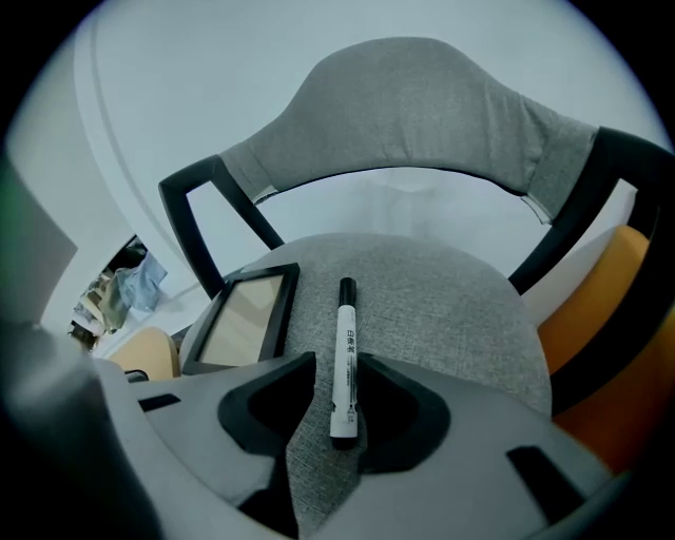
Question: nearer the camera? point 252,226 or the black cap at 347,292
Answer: Going with the black cap at 347,292.

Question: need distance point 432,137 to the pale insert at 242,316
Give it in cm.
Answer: Roughly 38.0 cm in a straight line.

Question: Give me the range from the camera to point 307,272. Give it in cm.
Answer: 21.5 cm, roughly.

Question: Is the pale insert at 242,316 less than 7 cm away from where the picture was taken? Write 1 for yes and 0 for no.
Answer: 0

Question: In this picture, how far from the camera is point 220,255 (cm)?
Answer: Estimated at 55.4 cm.

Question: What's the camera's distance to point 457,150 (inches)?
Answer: Approximately 7.0 in.

